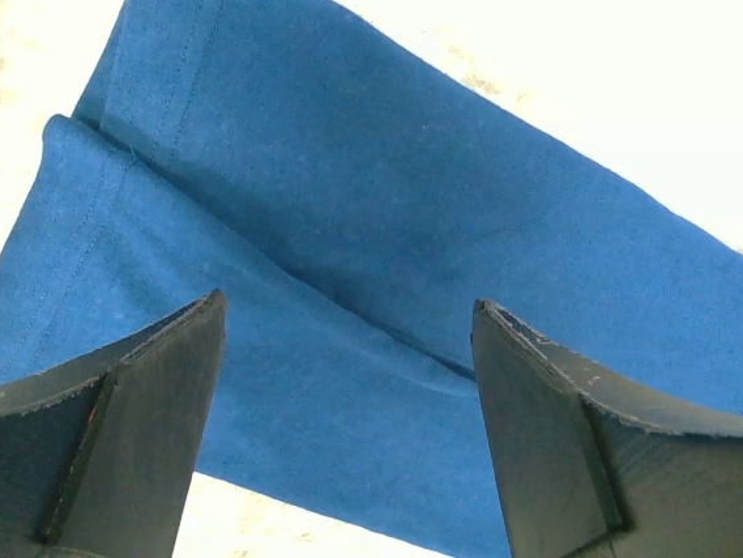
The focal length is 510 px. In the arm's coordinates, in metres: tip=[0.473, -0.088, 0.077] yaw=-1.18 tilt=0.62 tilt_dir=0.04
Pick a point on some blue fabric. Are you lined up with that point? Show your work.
Blue fabric: pixel (257, 149)
Going straight down, the gripper lands at: (319, 248)
Error right in the image: about -0.023 m
Error up in the image: about 0.040 m
Image right, in the arm's axes = (cos(yaw), sin(yaw)) = (cos(-1.18), sin(-1.18)) = (0.381, -0.925)
Image up, in the arm's axes = (-sin(yaw), cos(yaw)) = (0.925, 0.381)
Move = error right * image right + error up * image up = -0.023 * (0.381, -0.925) + 0.040 * (0.925, 0.381) = (0.028, 0.037) m
New position = tip + move = (0.473, -0.088) + (0.028, 0.037) = (0.501, -0.051) m
Distance to move = sqrt(0.028^2 + 0.037^2) = 0.046 m
Lined up (within 0.02 m)? 0.046 >= 0.02, so no
